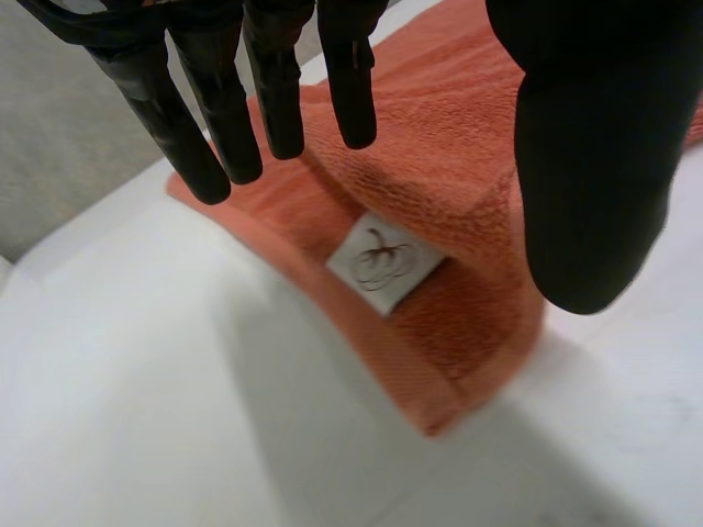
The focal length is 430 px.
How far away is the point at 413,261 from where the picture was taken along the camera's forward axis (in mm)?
175

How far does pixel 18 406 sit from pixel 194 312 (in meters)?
0.12

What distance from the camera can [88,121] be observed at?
50.8cm

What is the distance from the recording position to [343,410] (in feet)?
0.48

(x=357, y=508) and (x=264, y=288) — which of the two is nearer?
(x=357, y=508)

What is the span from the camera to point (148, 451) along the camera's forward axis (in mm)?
173

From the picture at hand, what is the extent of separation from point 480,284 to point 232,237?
17.8 cm

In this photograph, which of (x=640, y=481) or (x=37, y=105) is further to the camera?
(x=37, y=105)

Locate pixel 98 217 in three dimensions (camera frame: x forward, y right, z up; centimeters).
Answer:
(48.4, -28.8, 5.6)

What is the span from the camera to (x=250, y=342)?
0.19 meters

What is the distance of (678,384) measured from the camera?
0.11 metres

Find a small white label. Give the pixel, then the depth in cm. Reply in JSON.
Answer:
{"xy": [385, 262], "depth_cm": 18.2}

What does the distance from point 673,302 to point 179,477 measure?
0.17m

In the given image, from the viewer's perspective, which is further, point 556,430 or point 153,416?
point 153,416

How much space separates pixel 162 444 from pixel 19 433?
0.372 feet

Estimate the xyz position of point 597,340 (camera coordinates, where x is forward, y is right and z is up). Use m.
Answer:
(0.123, 0.070, -0.021)

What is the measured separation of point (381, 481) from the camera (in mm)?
122

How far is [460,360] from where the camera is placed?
0.447ft
